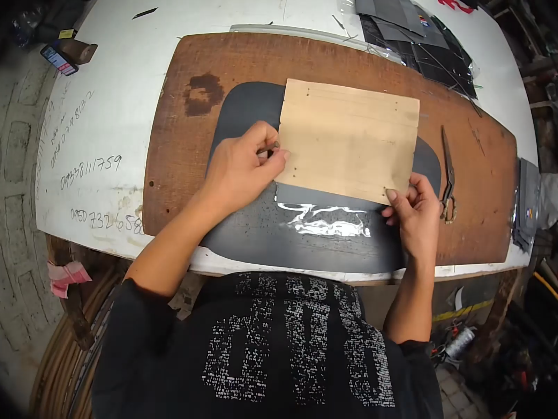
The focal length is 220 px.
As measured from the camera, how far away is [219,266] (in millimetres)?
356

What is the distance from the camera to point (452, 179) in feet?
1.048

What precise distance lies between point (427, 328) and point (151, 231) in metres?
0.523

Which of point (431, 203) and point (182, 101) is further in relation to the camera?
point (182, 101)

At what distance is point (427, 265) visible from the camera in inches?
9.68

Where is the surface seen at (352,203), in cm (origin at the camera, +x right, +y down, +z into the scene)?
(11.6, -1.0, 32.7)

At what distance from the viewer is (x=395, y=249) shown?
340mm

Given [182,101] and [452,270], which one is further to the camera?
[452,270]

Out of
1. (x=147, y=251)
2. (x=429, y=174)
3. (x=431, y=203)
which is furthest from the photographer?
(x=429, y=174)

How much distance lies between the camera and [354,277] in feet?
1.189

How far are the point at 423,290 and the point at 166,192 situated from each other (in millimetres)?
443

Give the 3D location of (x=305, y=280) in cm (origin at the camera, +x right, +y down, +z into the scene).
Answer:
(4.1, 11.1, 32.5)

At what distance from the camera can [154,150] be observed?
0.312m

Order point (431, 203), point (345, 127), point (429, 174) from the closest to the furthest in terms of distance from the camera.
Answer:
point (431, 203), point (345, 127), point (429, 174)

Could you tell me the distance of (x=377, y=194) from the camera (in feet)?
1.004

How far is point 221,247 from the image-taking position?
0.327m

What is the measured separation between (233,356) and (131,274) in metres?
0.199

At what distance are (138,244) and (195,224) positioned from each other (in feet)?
0.656

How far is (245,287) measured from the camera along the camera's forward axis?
303 millimetres

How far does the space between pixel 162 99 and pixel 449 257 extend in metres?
0.647

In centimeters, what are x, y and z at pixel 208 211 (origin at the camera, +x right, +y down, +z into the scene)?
(-8.6, 0.2, 25.3)

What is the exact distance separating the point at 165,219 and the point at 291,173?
0.221 meters

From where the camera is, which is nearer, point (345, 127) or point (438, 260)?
point (345, 127)
